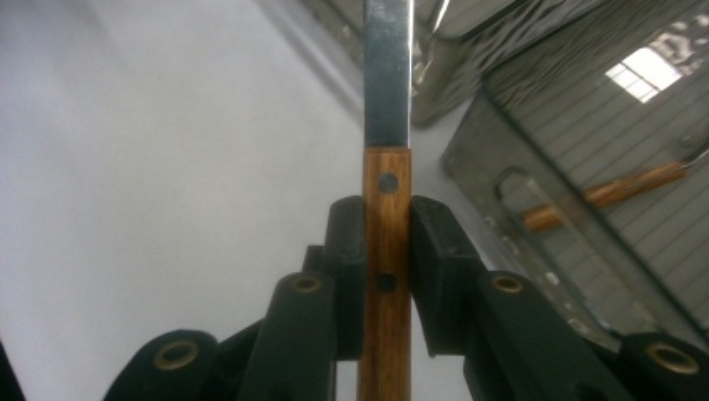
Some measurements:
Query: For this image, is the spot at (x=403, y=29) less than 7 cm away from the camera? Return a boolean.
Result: False
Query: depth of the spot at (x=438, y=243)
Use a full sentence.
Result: Looking through the camera, the spot at (x=438, y=243) is about 7.3 cm away.
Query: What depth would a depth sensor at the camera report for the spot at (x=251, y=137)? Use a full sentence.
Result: In camera coordinates, the spot at (x=251, y=137) has a depth of 21.6 cm.
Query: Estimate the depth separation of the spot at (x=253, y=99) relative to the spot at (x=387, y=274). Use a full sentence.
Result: Along the depth axis, the spot at (x=253, y=99) lies beyond the spot at (x=387, y=274) by 13.8 cm.
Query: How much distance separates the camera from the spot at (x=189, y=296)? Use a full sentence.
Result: Seen from the camera, the spot at (x=189, y=296) lies at a depth of 18.8 cm.
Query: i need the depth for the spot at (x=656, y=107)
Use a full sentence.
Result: Relative to the camera, the spot at (x=656, y=107) sits at a depth of 22.3 cm.
